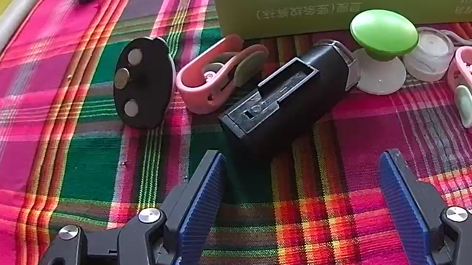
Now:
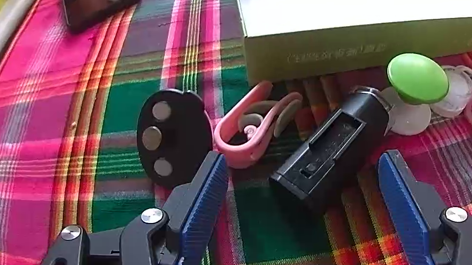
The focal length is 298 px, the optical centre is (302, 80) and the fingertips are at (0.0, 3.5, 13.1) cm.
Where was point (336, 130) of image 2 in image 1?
[289, 77]
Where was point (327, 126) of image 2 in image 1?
[279, 72]
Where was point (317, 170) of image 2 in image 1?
[261, 112]
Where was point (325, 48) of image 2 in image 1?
[295, 5]
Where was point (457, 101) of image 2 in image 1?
[434, 62]
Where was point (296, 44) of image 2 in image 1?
[267, 0]
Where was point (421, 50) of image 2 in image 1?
[396, 9]
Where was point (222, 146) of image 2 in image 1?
[181, 88]
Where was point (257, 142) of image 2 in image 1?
[213, 85]
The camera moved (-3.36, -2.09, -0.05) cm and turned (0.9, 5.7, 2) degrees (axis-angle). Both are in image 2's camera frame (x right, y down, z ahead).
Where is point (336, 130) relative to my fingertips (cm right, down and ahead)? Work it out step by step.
Same point in image 1: (289, 77)
Lens distortion: small
With the camera's turn undone = (289, 77) rotated by (-0.9, -5.7, -2) degrees = (259, 83)
Parallax in x = 259 − 336 = -77 px
Pixels from centre = 259 − 302 = -43 px
Depth = (focal length × move right − pixels from centre × move ahead) ÷ parallax = (298 × (-3.36) − (-43) × (-0.05)) ÷ (-77) = (-1001.28 − 2.15) ÷ (-77) = -1003.43 ÷ (-77) = 13.0 cm
Right of the camera = (x − centre x) × depth ÷ focal length = (336 − 302) × 13.0 ÷ 298 = 1.5 cm
Down from the camera = (y − centre y) × depth ÷ focal length = (130 − 80) × 13.0 ÷ 298 = 2.2 cm
Offset = (right, down, depth) − fingertips = (1.5, 2.2, 13.0) − (0.0, 3.5, 13.1) = (1.5, -1.3, -0.1) cm
Is that point where the fingertips would close? maybe
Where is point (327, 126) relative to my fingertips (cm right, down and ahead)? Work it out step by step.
Same point in image 1: (279, 72)
Lens distortion: small
With the camera's turn undone = (279, 72) rotated by (-0.9, -5.7, -2) degrees = (249, 78)
Parallax in x = 249 − 327 = -78 px
Pixels from centre = 249 − 302 = -53 px
Depth = (focal length × move right − pixels from centre × move ahead) ÷ parallax = (298 × (-3.36) − (-53) × (-0.05)) ÷ (-78) = (-1001.28 − 2.65) ÷ (-78) = -1003.93 ÷ (-78) = 12.9 cm
Right of the camera = (x − centre x) × depth ÷ focal length = (327 − 302) × 12.9 ÷ 298 = 1.1 cm
Down from the camera = (y − centre y) × depth ÷ focal length = (126 − 80) × 12.9 ÷ 298 = 2.0 cm
Offset = (right, down, depth) − fingertips = (1.1, 2.0, 12.9) − (0.0, 3.5, 13.1) = (1.1, -1.5, -0.2) cm
Is that point where the fingertips would close? maybe
